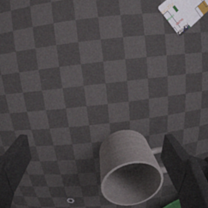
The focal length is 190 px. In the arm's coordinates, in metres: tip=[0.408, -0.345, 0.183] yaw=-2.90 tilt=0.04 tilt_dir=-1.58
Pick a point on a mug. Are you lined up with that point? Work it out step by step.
Mug: at (132, 176)
Where the gripper would land: (94, 98)
Offset right in the image: about 0.060 m
Offset up in the image: about -0.128 m
Image right, in the arm's axes = (cos(yaw), sin(yaw)) = (cos(-2.90), sin(-2.90)) = (-0.971, -0.239)
Image up, in the arm's axes = (-sin(yaw), cos(yaw)) = (0.239, -0.971)
Move = offset right * image right + offset up * image up = 0.060 * (-0.971, -0.239) + (-0.128) * (0.239, -0.971) = (-0.089, 0.110) m
Target = tip + move = (0.408, -0.345) + (-0.089, 0.110) = (0.319, -0.235) m
Length of the move = sqrt((-0.089)^2 + 0.110^2) = 0.141 m
Lined up (within 0.02 m)? 0.141 >= 0.02, so no
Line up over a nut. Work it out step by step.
Nut: at (70, 199)
Where the gripper would land: (94, 98)
Offset right in the image: about -0.047 m
Offset up in the image: about -0.202 m
Image right, in the arm's axes = (cos(yaw), sin(yaw)) = (cos(-2.90), sin(-2.90)) = (-0.971, -0.239)
Image up, in the arm's axes = (-sin(yaw), cos(yaw)) = (0.239, -0.971)
Move = offset right * image right + offset up * image up = -0.047 * (-0.971, -0.239) + (-0.202) * (0.239, -0.971) = (-0.003, 0.207) m
Target = tip + move = (0.408, -0.345) + (-0.003, 0.207) = (0.405, -0.138) m
Length of the move = sqrt((-0.003)^2 + 0.207^2) = 0.207 m
Lined up before moving (within 0.02 m)? 0.207 >= 0.02, so no
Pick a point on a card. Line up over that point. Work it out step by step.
Card: at (185, 7)
Where the gripper would land: (94, 98)
Offset right in the image: about 0.138 m
Offset up in the image: about 0.137 m
Image right, in the arm's axes = (cos(yaw), sin(yaw)) = (cos(-2.90), sin(-2.90)) = (-0.971, -0.239)
Image up, in the arm's axes = (-sin(yaw), cos(yaw)) = (0.239, -0.971)
Move = offset right * image right + offset up * image up = 0.138 * (-0.971, -0.239) + 0.137 * (0.239, -0.971) = (-0.101, -0.166) m
Target = tip + move = (0.408, -0.345) + (-0.101, -0.166) = (0.307, -0.511) m
Length of the move = sqrt((-0.101)^2 + (-0.166)^2) = 0.194 m
Lined up before moving (within 0.02 m)? 0.194 >= 0.02, so no
